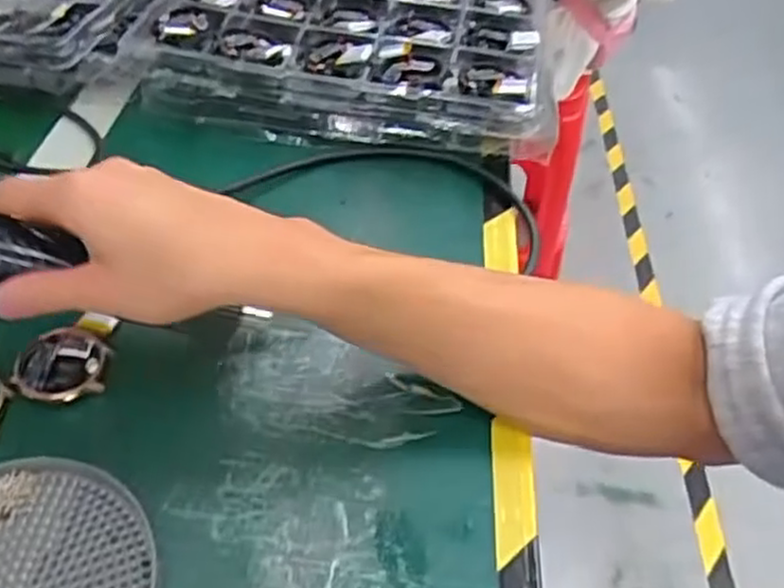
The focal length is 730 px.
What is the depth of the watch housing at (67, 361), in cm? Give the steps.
Opposite edges: (14, 364), (108, 363)
Real size ≈ 5.0 cm
Apparent size = √((108 - 14)² + (364 - 363)²) = 94 px
Depth = focal length × real size / apparent size = 730 × 5.0 / 94 = 38.8 cm
